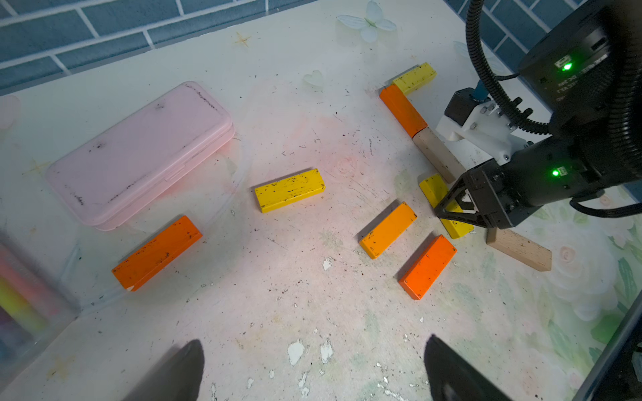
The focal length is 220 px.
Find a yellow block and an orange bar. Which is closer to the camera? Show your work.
Yellow block: at (302, 185), depth ≈ 29.6 cm
Orange bar: at (139, 268), depth ≈ 24.2 cm
Depths: 24.2 < 29.6
Closer: orange bar
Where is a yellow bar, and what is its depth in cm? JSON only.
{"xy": [433, 187], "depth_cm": 32.7}
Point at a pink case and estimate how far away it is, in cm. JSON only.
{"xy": [112, 176], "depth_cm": 24.9}
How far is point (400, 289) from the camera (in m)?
0.29
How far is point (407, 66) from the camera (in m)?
0.41
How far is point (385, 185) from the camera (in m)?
0.33
